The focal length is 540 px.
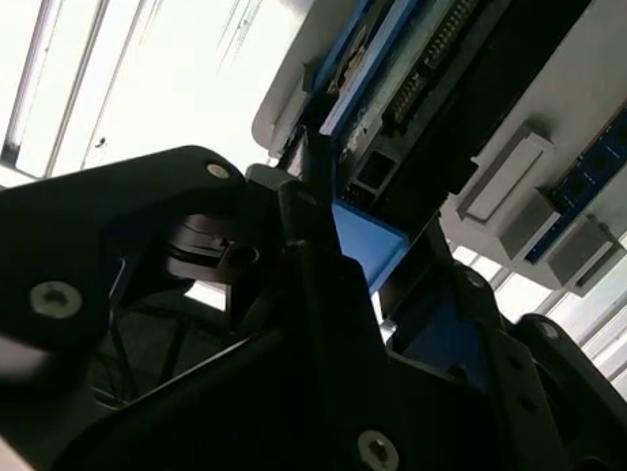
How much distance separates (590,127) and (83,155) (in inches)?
10.39

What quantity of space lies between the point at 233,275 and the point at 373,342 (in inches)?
1.52

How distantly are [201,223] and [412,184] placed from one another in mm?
47

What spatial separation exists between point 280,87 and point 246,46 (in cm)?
2.5

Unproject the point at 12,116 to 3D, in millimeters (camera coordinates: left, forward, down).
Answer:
(155, 278, -62)

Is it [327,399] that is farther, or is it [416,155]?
[416,155]

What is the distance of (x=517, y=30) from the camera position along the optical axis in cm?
10.3

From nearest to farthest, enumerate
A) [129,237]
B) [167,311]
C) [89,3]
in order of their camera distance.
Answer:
1. [129,237]
2. [89,3]
3. [167,311]

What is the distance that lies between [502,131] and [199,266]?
0.21m

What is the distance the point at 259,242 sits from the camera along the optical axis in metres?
0.11

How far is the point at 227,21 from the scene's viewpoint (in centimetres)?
25.1

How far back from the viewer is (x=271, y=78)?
0.866ft

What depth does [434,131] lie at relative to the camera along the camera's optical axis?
11.5cm

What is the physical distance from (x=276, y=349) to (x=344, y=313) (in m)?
0.01

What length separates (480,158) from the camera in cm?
27.6

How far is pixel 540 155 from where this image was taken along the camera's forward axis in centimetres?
26.4

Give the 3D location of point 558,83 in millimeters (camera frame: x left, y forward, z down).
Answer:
(-117, 254, -73)

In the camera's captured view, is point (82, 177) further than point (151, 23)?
No

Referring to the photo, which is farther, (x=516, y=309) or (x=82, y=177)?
(x=516, y=309)

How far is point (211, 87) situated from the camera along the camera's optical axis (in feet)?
0.88

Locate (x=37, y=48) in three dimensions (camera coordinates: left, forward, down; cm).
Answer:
(13.4, 25.9, -9.1)

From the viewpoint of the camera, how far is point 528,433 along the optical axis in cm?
7.9

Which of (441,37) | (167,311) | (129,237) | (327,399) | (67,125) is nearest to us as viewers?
(327,399)
